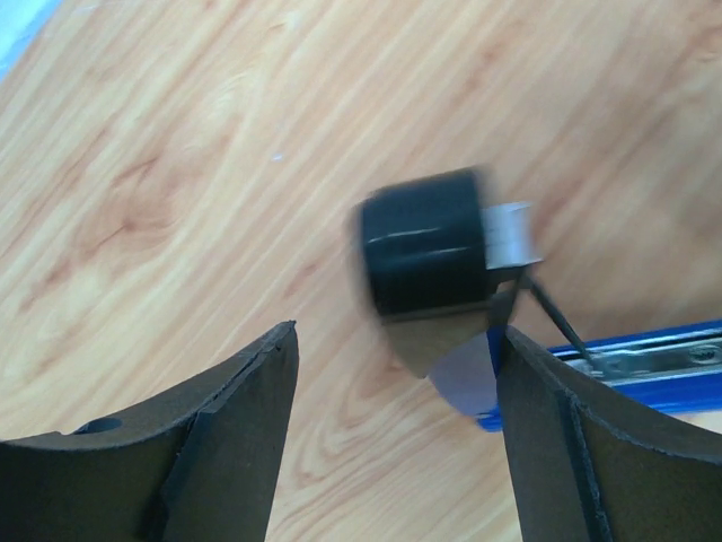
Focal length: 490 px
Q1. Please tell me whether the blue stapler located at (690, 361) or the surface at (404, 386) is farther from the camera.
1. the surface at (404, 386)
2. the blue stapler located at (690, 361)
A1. 1

